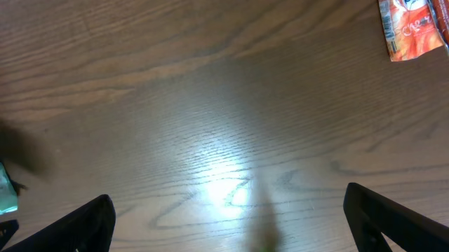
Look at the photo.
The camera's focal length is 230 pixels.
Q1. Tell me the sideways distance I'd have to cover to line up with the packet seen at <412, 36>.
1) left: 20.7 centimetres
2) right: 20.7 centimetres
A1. 2

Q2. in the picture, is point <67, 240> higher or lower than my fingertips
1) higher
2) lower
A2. 2

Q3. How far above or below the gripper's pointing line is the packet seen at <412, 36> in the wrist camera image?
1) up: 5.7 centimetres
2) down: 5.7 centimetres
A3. 1

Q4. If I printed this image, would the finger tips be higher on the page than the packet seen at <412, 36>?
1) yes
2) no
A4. 2

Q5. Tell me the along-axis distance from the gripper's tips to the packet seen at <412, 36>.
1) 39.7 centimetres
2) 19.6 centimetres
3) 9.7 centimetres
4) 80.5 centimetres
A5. 2

